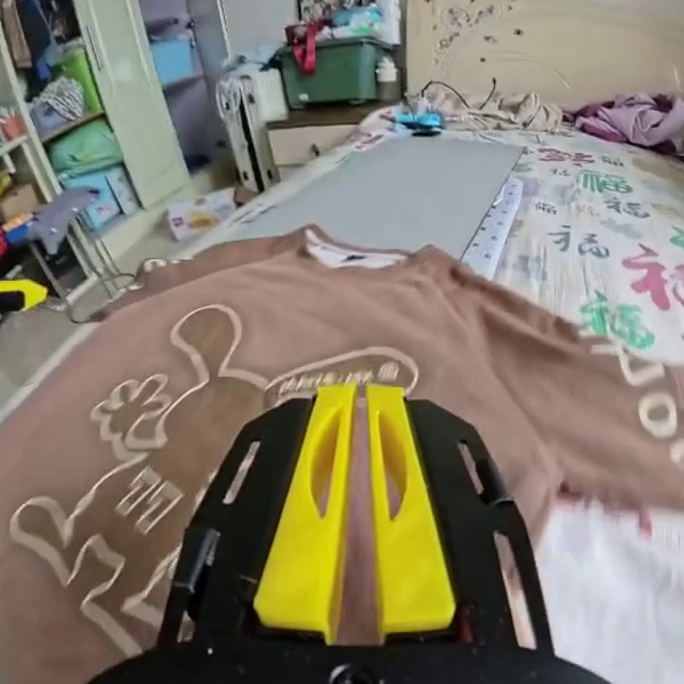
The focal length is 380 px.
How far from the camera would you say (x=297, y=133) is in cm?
152.9

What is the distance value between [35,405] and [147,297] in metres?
0.236

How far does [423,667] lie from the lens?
0.130 ft

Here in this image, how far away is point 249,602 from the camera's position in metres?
0.056

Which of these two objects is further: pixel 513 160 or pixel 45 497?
pixel 513 160

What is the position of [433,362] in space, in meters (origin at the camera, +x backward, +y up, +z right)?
(-0.353, -0.019, 0.087)

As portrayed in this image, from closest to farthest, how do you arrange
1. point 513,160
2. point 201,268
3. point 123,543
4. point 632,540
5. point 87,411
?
point 632,540 → point 123,543 → point 87,411 → point 201,268 → point 513,160

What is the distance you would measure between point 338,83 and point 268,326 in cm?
157.3

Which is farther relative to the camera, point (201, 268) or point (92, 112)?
point (92, 112)

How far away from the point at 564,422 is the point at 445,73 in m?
1.744

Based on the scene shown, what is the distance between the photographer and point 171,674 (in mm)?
38

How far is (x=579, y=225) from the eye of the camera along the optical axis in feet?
1.902

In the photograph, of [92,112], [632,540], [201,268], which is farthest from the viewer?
[92,112]

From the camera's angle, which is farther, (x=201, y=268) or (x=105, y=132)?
(x=105, y=132)

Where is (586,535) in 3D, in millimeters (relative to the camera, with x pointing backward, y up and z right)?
(-179, -114, 150)

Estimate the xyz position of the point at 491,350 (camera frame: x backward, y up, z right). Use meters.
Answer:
(-0.358, -0.006, 0.149)

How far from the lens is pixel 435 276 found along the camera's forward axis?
18.31 inches

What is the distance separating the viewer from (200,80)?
2.083m

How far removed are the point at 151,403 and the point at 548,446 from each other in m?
0.385

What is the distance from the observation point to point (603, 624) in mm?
137

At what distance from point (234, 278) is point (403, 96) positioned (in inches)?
59.98

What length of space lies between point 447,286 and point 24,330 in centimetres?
216.5

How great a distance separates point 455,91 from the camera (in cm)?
127.5
